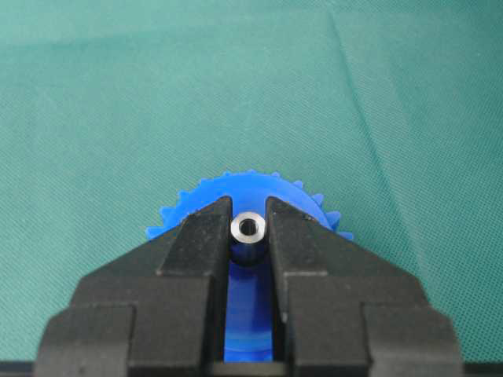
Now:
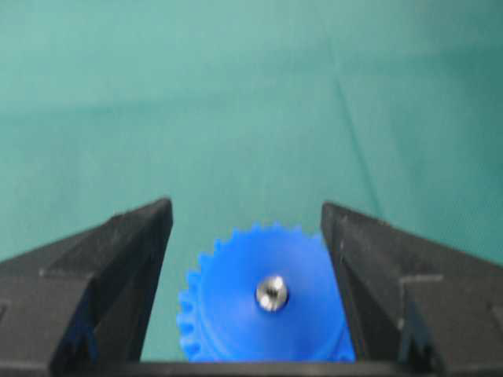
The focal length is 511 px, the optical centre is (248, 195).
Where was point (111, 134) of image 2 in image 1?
[74, 73]
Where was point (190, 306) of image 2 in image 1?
hidden
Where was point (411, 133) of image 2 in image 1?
[414, 77]
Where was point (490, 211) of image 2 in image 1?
[501, 165]
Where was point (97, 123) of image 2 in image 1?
[59, 61]
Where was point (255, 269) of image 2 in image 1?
moved
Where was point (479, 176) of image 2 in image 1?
[490, 126]
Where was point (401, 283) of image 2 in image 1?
on the gripper
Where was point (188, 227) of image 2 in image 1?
[159, 178]
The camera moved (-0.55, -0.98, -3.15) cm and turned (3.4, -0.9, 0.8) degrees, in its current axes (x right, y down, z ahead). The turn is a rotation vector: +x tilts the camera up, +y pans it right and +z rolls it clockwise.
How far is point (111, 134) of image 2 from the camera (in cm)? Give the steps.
Match in image 1: (74, 73)
Lens distortion: small
With the camera's turn undone = (74, 73) rotated by (-3.4, 0.9, -0.8) degrees = (84, 108)
Shift in x = 84 - 111 = -27 px
Pixels from centre = 84 - 248 = -164 px
Depth = (focal length * move right - pixels from centre * move ahead) / shift = (511 * (-0.55) - (-164) * (-3.15)) / (-27) = (-281.05 - 516.6) / (-27) = -797.65 / (-27) = 29.5 cm
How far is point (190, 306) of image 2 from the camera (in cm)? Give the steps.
Match in image 1: hidden, so can't triangulate
Estimated depth: about 20.6 cm
